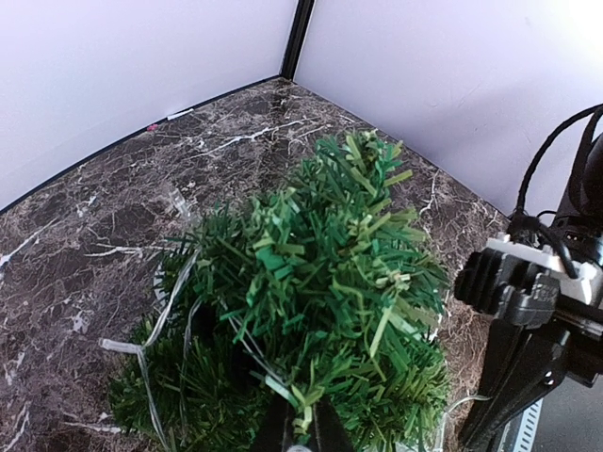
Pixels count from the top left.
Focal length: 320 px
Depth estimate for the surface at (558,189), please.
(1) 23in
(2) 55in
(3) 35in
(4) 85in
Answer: 1
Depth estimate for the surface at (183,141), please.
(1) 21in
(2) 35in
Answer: 1
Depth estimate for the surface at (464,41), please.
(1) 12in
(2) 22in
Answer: 2
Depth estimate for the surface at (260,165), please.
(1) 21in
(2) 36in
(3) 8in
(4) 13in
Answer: 1
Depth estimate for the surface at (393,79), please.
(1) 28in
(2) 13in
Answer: 1
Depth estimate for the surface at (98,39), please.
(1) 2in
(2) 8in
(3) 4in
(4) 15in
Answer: 4
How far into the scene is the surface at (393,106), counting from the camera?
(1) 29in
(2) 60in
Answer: 1
